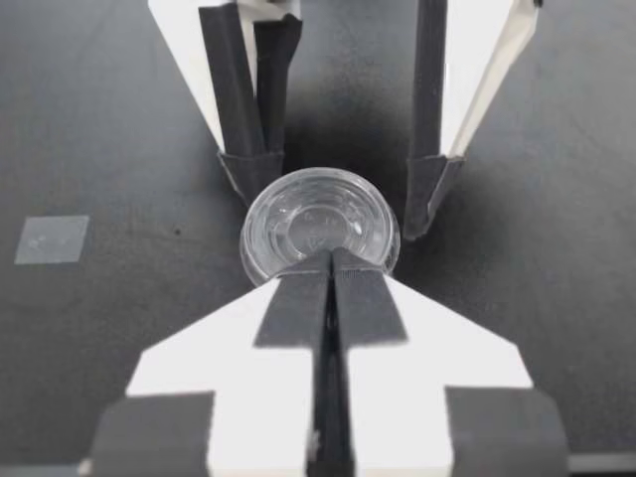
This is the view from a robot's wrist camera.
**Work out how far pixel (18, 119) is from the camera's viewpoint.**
24.9 centimeters.

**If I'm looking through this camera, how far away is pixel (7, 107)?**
25.2 centimeters.

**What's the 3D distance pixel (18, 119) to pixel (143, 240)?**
8.1 centimeters.

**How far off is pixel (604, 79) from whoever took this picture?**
25.1 centimeters.

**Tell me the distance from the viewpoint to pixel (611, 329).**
20.1 centimeters.

